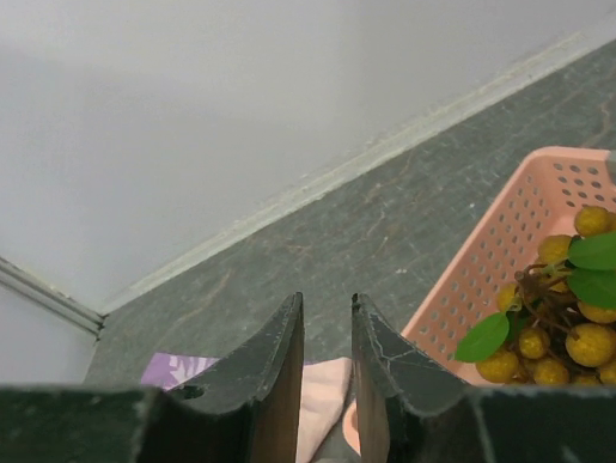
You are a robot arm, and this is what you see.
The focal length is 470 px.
- From where this photo was taken, how far away is pixel (550, 165) (inches)? Digits only.
= 15.3
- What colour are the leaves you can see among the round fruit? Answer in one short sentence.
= The leaves are green.
- How far away from the viewer does pixel (255, 126) sit (inches)? Digits only.
= 26.9
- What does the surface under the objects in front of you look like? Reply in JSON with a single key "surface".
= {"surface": "a dark grey flat surface with faint mottled streaks"}
- What's the straight distance from the pink basket at pixel (512, 227) over to pixel (525, 103) (inches)? Digits only.
= 9.8
- How far from the camera would you say the pink basket at pixel (512, 227) is (inches)? Digits only.
= 15.7
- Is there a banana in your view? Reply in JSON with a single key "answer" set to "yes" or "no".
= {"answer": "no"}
